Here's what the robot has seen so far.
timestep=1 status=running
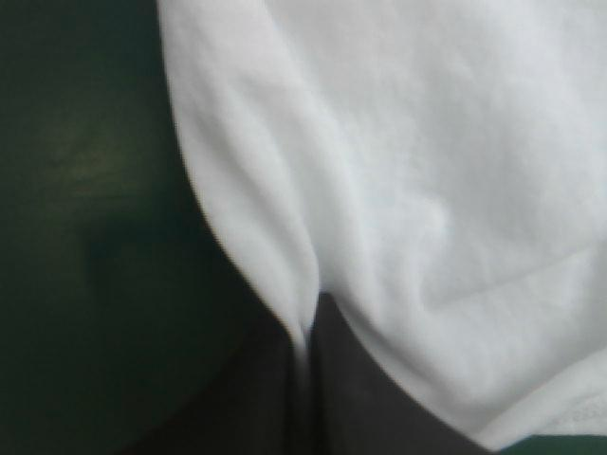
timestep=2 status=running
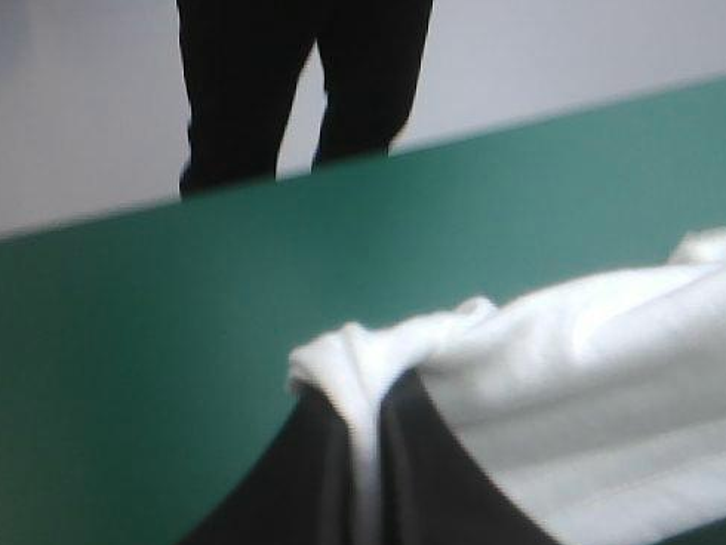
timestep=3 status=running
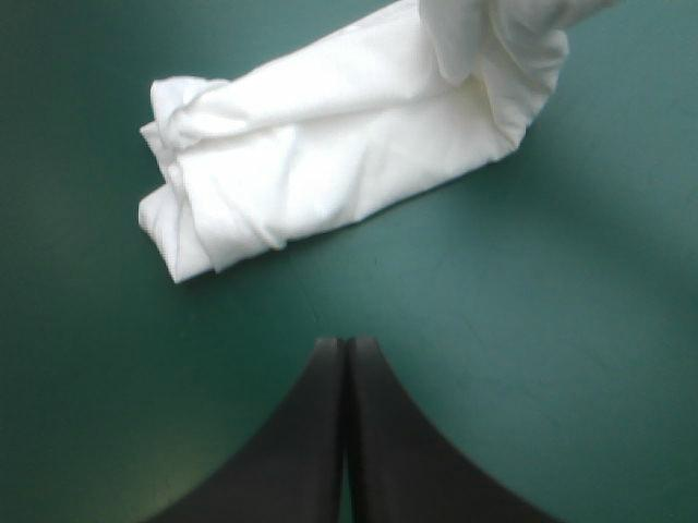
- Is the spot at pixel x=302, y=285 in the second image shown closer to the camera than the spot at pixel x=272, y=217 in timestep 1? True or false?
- false
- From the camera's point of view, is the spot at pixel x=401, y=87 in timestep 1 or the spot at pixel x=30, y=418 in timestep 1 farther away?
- the spot at pixel x=30, y=418 in timestep 1
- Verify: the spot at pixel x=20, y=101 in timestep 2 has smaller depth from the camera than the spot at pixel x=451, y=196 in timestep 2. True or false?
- false
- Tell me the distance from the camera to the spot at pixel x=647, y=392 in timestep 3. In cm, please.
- 32.4 cm
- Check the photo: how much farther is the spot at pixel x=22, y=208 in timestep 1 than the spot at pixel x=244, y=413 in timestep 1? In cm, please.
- 3.6 cm
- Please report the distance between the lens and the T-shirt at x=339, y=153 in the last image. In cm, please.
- 35.3 cm
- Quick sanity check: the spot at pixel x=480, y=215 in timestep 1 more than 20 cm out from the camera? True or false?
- false
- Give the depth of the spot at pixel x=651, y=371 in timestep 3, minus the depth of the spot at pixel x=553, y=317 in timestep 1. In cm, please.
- 21.0 cm
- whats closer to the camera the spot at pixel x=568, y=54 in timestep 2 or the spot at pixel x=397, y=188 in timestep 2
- the spot at pixel x=397, y=188 in timestep 2
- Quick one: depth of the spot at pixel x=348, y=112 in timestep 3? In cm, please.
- 35.7 cm
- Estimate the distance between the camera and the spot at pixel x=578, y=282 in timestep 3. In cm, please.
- 34.1 cm
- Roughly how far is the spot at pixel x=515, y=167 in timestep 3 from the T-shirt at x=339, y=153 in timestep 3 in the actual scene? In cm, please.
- 11.8 cm
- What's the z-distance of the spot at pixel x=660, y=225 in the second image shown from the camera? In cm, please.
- 64.9 cm
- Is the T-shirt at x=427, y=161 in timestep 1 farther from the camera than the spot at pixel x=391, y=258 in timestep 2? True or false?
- false
